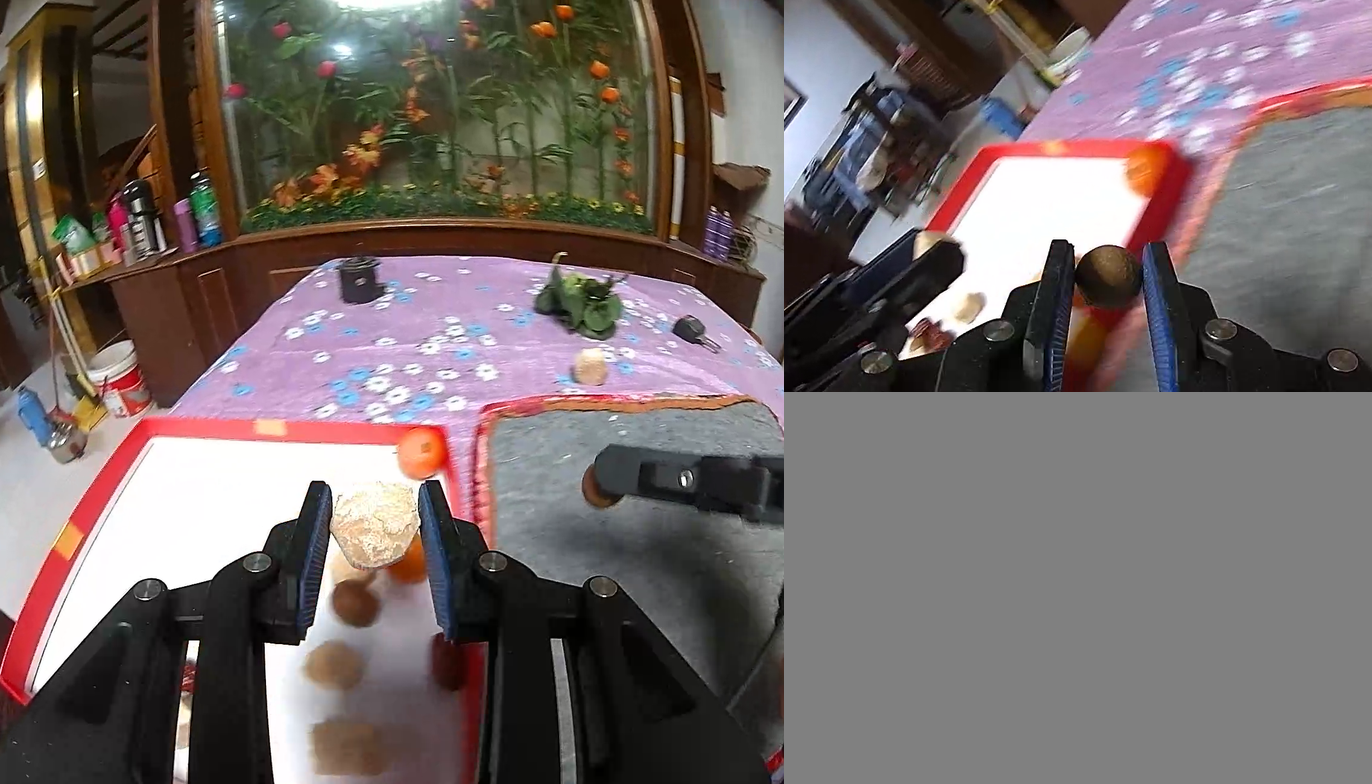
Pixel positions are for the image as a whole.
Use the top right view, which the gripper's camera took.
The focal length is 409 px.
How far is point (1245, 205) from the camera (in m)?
0.216
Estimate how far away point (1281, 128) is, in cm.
23.0
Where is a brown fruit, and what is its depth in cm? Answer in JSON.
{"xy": [1109, 276], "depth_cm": 12.0}
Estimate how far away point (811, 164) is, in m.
3.867
